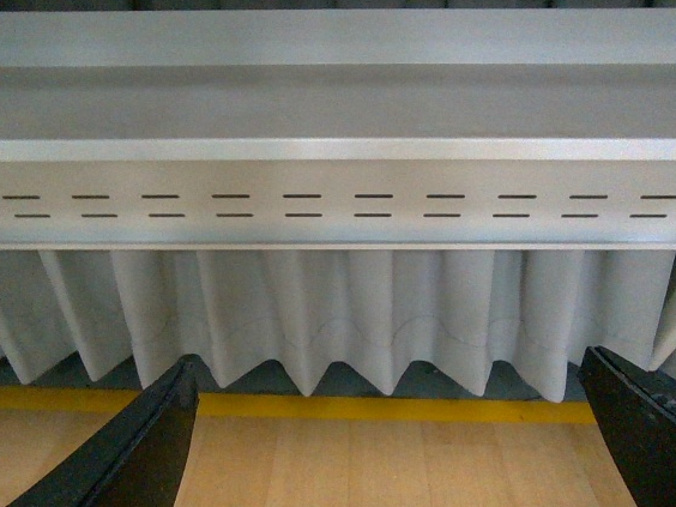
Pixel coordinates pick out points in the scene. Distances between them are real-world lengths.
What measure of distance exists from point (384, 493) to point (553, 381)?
0.303 metres

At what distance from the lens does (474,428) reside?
0.782 metres

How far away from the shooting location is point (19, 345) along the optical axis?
756 millimetres

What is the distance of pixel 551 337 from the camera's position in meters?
0.670

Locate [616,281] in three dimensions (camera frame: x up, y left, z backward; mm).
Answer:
(-40, -398, -684)

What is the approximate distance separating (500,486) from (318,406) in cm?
31.0

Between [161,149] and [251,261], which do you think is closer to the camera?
[161,149]

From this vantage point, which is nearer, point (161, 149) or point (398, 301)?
point (161, 149)

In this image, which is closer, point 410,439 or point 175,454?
point 175,454

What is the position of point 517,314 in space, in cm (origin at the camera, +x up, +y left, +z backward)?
(-9.3, -27.2, -72.8)

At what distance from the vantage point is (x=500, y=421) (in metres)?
0.794

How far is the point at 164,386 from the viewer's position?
86 mm

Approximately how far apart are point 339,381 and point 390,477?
193 mm

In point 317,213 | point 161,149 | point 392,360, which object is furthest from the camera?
point 392,360

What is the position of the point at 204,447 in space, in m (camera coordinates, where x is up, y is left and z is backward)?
(-0.311, 0.214, -0.755)

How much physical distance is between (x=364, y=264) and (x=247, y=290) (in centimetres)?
18.6

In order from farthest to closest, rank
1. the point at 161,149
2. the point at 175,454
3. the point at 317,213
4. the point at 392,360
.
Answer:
the point at 392,360
the point at 317,213
the point at 161,149
the point at 175,454

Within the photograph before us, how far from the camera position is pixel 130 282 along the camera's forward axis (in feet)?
2.248

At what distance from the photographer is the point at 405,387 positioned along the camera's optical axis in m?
0.838

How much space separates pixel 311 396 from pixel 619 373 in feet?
2.618

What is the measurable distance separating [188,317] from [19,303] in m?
0.263

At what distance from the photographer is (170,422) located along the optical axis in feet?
0.276

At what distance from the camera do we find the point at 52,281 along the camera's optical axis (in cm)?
69.5
